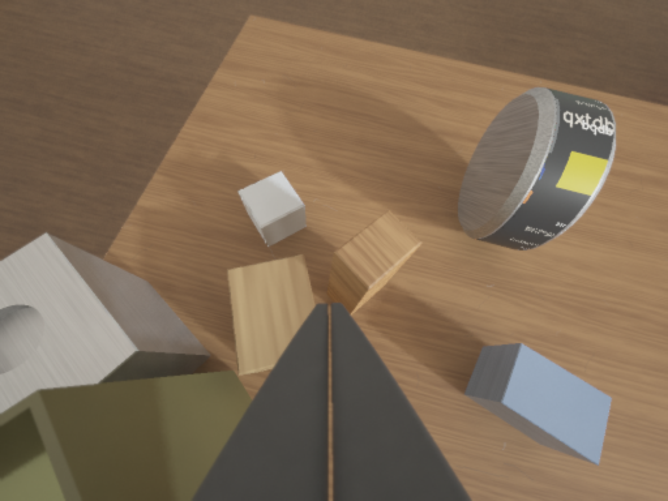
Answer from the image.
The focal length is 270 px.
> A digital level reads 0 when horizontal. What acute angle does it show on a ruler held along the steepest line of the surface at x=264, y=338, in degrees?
0°.
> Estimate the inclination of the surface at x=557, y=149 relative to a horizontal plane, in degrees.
26°.
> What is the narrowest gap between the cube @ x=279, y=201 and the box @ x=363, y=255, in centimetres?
4 centimeters.
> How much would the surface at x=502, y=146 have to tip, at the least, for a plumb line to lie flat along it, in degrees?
0°.
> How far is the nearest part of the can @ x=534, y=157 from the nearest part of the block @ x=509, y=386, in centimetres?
5 centimeters.
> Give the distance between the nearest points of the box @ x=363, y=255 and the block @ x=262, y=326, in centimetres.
1 centimeter.
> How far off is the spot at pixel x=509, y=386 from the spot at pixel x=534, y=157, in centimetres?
10 centimeters.
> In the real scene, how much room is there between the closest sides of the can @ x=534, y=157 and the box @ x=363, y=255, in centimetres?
5 centimeters.
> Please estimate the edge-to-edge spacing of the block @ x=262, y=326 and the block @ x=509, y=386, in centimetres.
8 centimeters.
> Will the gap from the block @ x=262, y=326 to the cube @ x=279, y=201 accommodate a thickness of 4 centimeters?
No.
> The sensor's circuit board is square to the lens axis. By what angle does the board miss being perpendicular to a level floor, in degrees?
68°.
